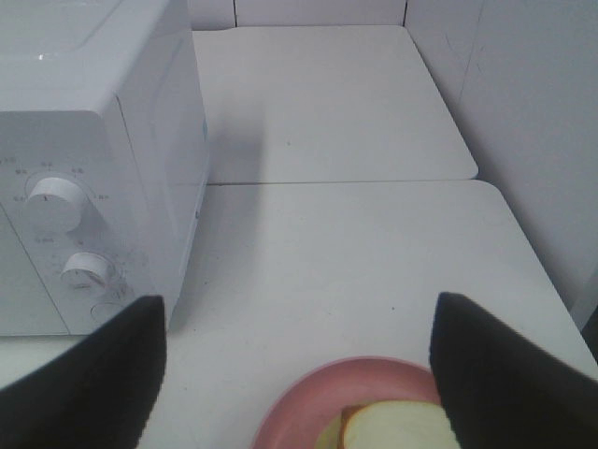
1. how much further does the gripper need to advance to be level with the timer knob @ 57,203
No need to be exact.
approximately 204 mm
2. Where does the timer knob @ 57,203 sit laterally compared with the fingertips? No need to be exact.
left: 161 mm
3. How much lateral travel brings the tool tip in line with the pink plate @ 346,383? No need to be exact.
right: 46 mm
